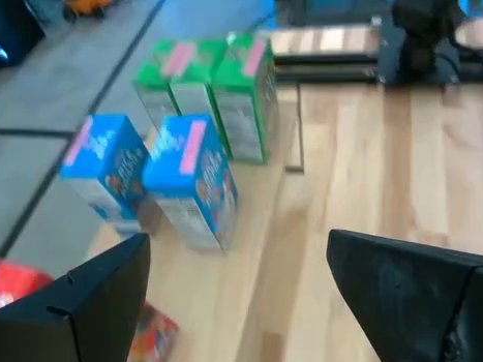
### The gripper should point straight at the green cereal box near 152,78. How far must it move in each in-plane direction? Round it.
left 7 centimeters, then up 5 centimeters

### how far till the fingertips are even with the blue cereal box near 188,179
Round it.
14 centimeters

### Is the blue cereal box near 188,179 sitting left or right of the fingertips?
left

